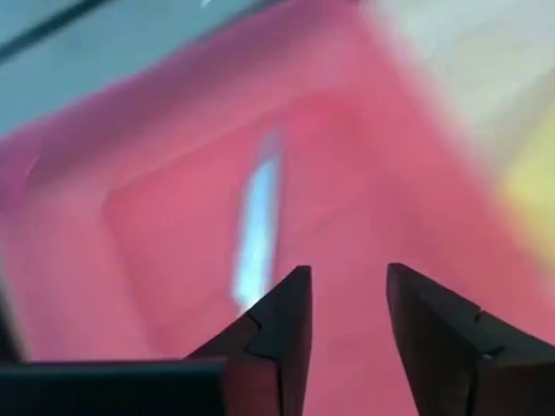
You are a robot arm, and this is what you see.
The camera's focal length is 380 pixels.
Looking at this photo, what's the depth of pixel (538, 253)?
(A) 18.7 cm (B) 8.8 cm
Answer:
(A)
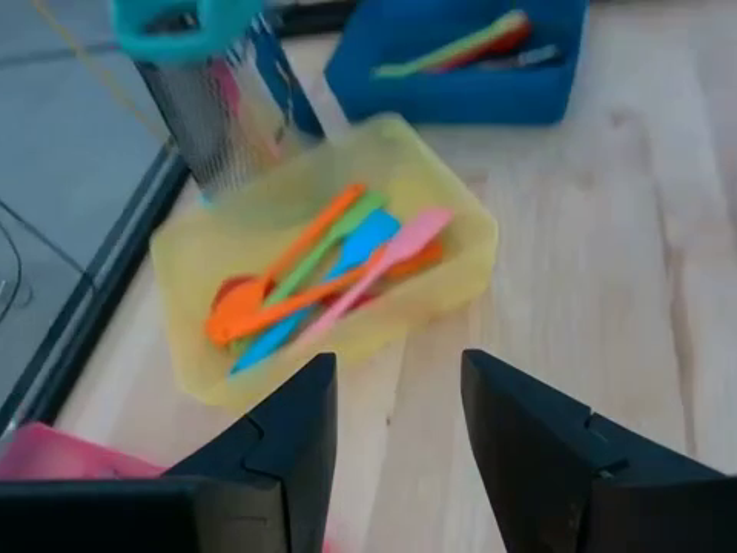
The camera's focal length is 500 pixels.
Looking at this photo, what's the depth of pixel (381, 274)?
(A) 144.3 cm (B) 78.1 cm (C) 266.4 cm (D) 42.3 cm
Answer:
(D)
